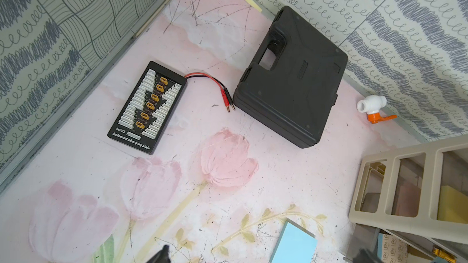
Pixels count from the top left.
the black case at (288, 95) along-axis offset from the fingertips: 0.310 m.
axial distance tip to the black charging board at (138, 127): 0.236 m.
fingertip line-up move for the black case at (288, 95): Right: 0.049 m, up: 0.013 m.
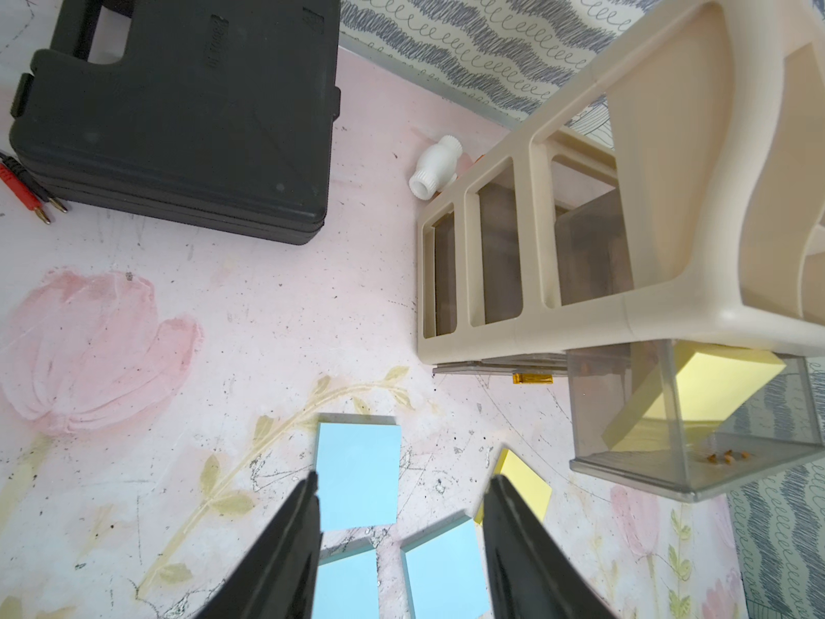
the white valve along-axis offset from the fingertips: 0.333 m.
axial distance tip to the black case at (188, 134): 0.197 m.
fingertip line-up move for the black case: Left: 0.146 m, up: 0.076 m.
